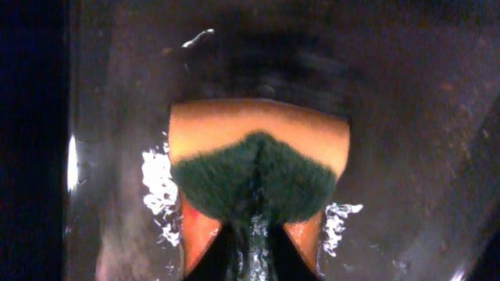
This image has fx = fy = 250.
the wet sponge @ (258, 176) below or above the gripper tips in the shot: above
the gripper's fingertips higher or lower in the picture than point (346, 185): lower
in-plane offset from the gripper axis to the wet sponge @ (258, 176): 0 cm to the right, 3 cm up
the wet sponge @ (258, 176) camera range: 8 cm
